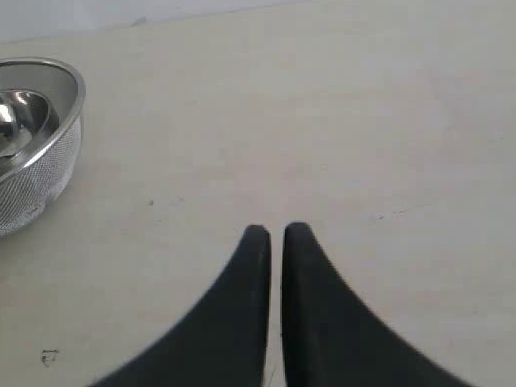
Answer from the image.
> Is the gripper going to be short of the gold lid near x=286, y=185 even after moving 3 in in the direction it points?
I can't answer that: there isn't a gold lid in the photo.
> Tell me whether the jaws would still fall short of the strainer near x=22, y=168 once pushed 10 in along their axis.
No
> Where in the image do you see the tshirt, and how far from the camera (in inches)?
I can't spot any tshirt.
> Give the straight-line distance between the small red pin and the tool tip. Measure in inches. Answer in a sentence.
This photo doesn't show any small red pin.
